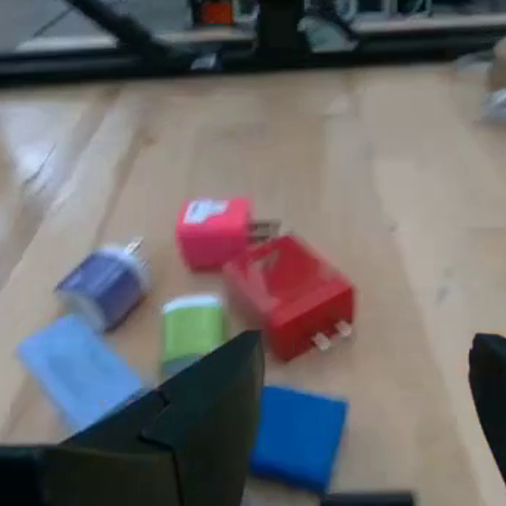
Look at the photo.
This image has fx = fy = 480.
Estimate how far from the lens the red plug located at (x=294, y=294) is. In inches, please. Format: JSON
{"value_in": 8.9}
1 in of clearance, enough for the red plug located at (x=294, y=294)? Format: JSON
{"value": false}
